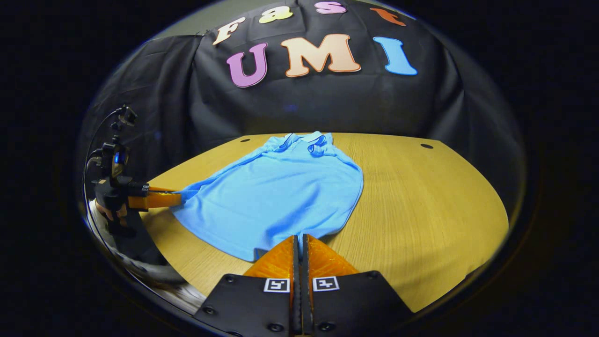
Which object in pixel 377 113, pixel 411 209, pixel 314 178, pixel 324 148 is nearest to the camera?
pixel 411 209

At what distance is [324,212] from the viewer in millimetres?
207

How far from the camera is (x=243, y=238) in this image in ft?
0.564

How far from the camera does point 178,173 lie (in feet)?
1.380

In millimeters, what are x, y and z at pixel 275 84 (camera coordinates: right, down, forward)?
(-122, -523, 650)

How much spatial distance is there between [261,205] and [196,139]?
3.495 feet

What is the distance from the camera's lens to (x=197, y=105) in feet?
2.612

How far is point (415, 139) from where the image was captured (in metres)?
0.529

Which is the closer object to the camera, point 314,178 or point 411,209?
point 411,209

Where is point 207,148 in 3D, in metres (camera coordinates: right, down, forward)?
(-0.692, -0.211, 0.967)

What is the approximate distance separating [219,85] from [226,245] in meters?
1.016

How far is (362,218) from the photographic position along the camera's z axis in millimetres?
182

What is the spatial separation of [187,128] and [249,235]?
1104 mm

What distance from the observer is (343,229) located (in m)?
0.173

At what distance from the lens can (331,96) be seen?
0.619m

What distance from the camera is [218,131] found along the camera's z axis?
35.15 inches

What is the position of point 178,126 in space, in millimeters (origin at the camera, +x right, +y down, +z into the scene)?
(-847, -377, 749)

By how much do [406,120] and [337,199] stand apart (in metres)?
0.651

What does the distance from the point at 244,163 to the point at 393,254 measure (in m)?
0.423

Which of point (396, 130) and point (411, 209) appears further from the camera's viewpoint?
point (396, 130)

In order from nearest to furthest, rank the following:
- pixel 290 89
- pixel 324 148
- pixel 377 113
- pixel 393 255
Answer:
pixel 393 255 < pixel 324 148 < pixel 377 113 < pixel 290 89

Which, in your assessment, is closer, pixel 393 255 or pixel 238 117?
pixel 393 255

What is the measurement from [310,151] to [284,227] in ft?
0.970
